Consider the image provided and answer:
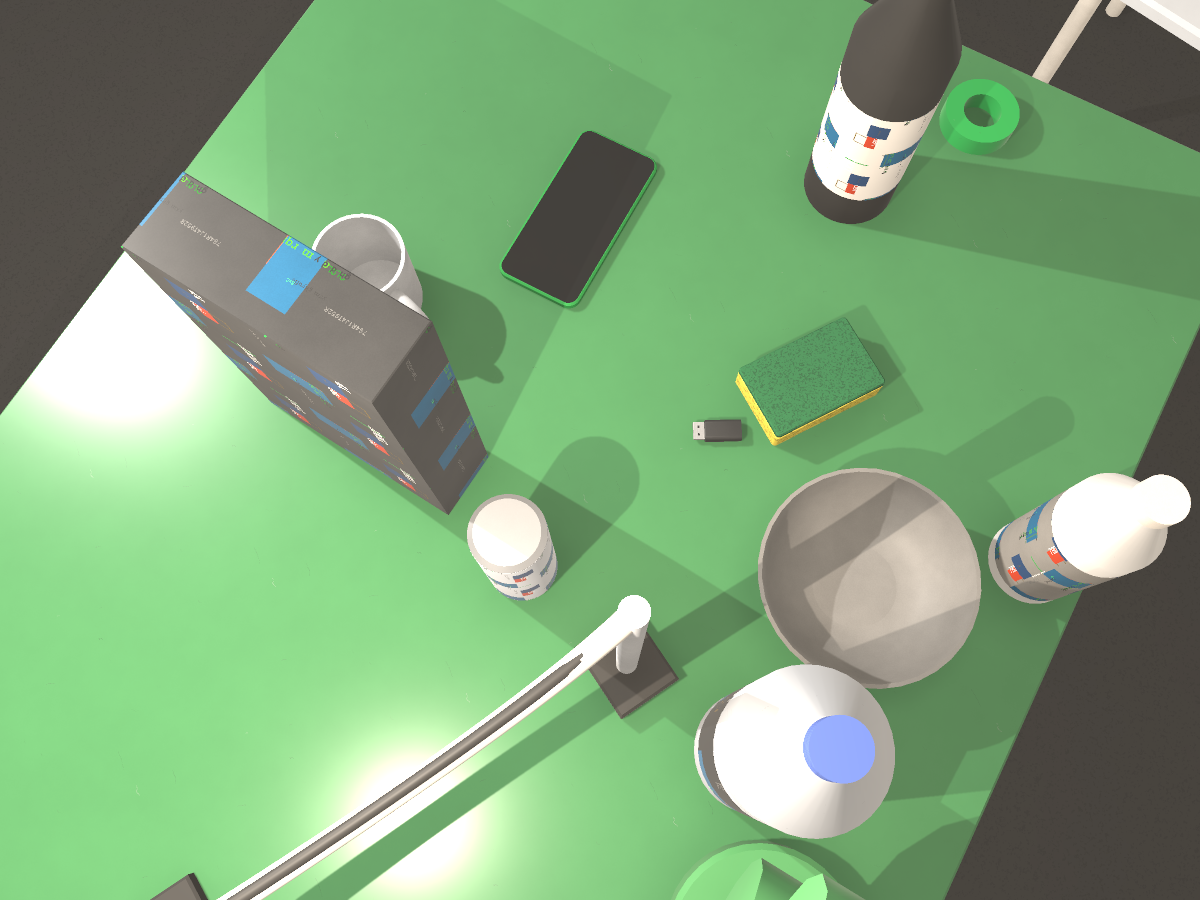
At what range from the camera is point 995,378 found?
2.807 ft

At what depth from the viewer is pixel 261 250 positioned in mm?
590

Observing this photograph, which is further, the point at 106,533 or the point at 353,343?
the point at 106,533

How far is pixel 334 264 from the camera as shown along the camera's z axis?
1.928 ft

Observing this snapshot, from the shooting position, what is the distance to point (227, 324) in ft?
2.025

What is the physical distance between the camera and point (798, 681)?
54.7 cm

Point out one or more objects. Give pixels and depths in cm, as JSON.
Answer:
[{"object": "bottle", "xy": [798, 751], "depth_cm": 50.1}, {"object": "can", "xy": [513, 546], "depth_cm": 68.6}]

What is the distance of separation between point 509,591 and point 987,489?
15.04 inches

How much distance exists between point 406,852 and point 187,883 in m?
0.152

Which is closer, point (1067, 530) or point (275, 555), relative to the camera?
point (1067, 530)

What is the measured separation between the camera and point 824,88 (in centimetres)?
93.2

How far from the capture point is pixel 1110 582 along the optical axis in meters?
1.698

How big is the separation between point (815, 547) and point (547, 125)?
0.431 meters

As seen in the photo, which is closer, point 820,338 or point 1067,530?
point 1067,530

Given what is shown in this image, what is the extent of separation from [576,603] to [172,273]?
0.379m

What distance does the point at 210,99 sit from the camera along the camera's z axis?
1966mm

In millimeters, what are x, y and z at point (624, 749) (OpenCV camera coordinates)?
(18, 221, 779)

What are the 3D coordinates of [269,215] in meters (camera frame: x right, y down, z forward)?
(-0.282, -0.200, 0.904)
